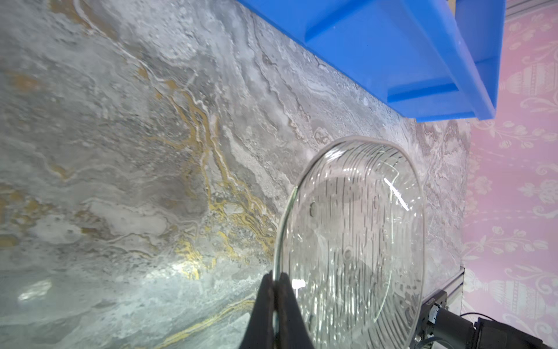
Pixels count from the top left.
Tell me: the surface at <306, 148> or the surface at <102, 110>, which is nearer the camera? Answer in JSON.
Answer: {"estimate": "surface at <102, 110>"}
What's the 3D distance the surface at <75, 219> to the surface at <186, 265>? Measure in metres. No need to be exact. Answer in JSON.
Answer: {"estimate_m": 0.06}
Tell me if the surface at <129, 313> is beyond 0.048 m from the camera. Answer in JSON.
Answer: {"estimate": true}
which of the surface at <75, 219> and the surface at <213, 244> does the camera see from farther away
Answer in JSON.
Answer: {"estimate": "surface at <213, 244>"}
Depth estimate for the surface at <186, 265>, please. Measure in metres. No need to be exact. Answer in JSON.
Answer: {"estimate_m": 0.13}
How far from the camera would you say the surface at <142, 310> is? Measure in metres. No need to be exact. Answer in JSON.
Answer: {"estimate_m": 0.12}
